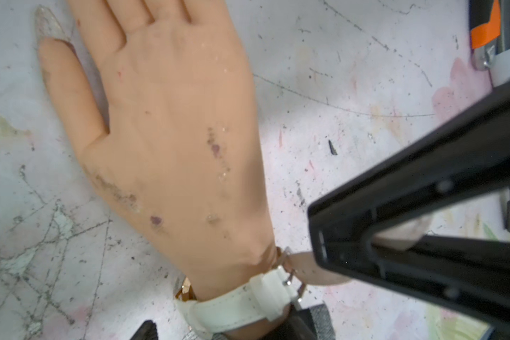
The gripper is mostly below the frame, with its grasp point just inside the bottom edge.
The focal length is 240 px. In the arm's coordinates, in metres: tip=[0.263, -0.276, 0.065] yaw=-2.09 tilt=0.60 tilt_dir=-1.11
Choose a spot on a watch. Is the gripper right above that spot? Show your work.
Watch: pixel (240, 308)
Going straight down, the gripper lands at: (218, 327)
Gap right in the image ~ 0.008 m
Gap up in the image ~ 0.009 m
Image right, in the arm's axes = (cos(yaw), sin(yaw)) = (cos(-2.09), sin(-2.09)) = (-0.496, -0.868)
Image up, in the arm's axes = (-sin(yaw), cos(yaw)) = (0.868, -0.496)
Move = gap right * image right + gap up * image up = 0.008 * (-0.496, -0.868) + 0.009 * (0.868, -0.496) = (0.004, -0.011) m
New position = tip + move = (0.263, -0.276) + (0.004, -0.011) = (0.267, -0.287) m
Length of the move = sqrt(0.004**2 + (-0.011)**2) = 0.012 m
Lined up (within 0.02 m)? 0.012 < 0.02, so yes
